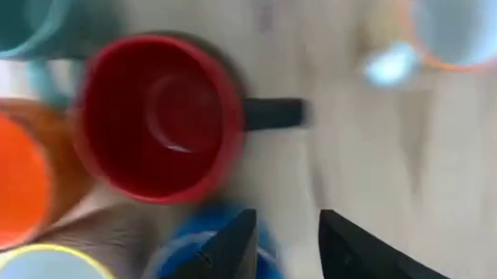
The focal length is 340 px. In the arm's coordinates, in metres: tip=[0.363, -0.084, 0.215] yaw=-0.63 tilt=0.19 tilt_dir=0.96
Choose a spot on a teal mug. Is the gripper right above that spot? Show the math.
Teal mug: pixel (29, 19)
Spot straight below the gripper: (274, 151)
Gap right in the image ≈ -0.190 m
Gap up in the image ≈ 0.110 m
Image right, in the arm's axes = (cos(yaw), sin(yaw)) = (cos(-0.63), sin(-0.63)) = (0.808, -0.589)
Image up, in the arm's axes = (-sin(yaw), cos(yaw)) = (0.589, 0.808)
Move = gap right * image right + gap up * image up = -0.190 * (0.808, -0.589) + 0.110 * (0.589, 0.808) = (-0.089, 0.201) m
New position = tip + move = (0.363, -0.084) + (-0.089, 0.201) = (0.274, 0.117) m
Length of the move = sqrt((-0.089)^2 + 0.201^2) = 0.220 m
Lined up (within 0.02 m)? 0.220 >= 0.02, so no
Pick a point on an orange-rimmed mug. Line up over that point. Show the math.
Orange-rimmed mug: pixel (8, 179)
Spot straight below the gripper: (274, 151)
Gap right in the image ≈ -0.152 m
Gap up in the image ≈ 0.000 m
Image right, in the arm's axes = (cos(yaw), sin(yaw)) = (cos(-0.63), sin(-0.63)) = (0.808, -0.589)
Image up, in the arm's axes = (-sin(yaw), cos(yaw)) = (0.589, 0.808)
Move = gap right * image right + gap up * image up = -0.152 * (0.808, -0.589) + 0.000 * (0.589, 0.808) = (-0.123, 0.090) m
New position = tip + move = (0.363, -0.084) + (-0.123, 0.090) = (0.240, 0.006) m
Length of the move = sqrt((-0.123)^2 + 0.090^2) = 0.152 m
Lined up before the move (within 0.02 m)? 0.152 >= 0.02, so no
